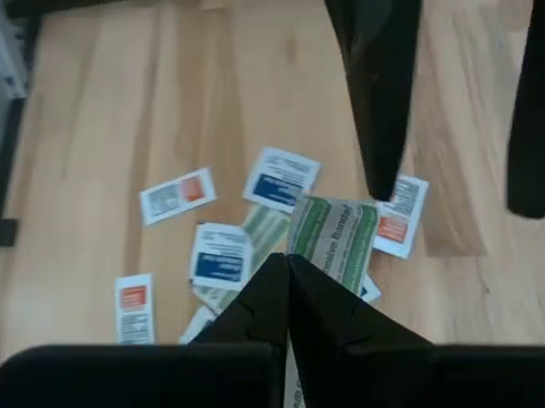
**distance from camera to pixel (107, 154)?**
Approximately 33.0 centimetres.

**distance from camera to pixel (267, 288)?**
Approximately 8.1 centimetres.

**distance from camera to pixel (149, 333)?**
Approximately 27.6 centimetres.

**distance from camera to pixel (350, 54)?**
Approximately 9.2 centimetres.

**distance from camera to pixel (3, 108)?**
Approximately 36.4 centimetres.

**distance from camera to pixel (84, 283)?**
Approximately 29.5 centimetres.

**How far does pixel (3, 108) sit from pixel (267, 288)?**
Approximately 41.3 centimetres.

